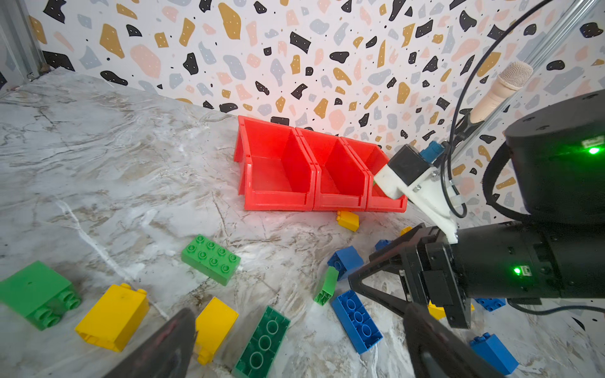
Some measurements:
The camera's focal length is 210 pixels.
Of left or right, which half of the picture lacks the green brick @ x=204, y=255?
Right.
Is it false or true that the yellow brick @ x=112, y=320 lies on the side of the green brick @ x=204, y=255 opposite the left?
False.
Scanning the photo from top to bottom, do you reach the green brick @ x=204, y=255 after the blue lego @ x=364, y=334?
No.
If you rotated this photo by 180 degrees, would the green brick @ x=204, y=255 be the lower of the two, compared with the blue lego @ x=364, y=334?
Yes.
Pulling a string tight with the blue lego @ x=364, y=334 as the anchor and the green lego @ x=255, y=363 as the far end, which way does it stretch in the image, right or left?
Left.
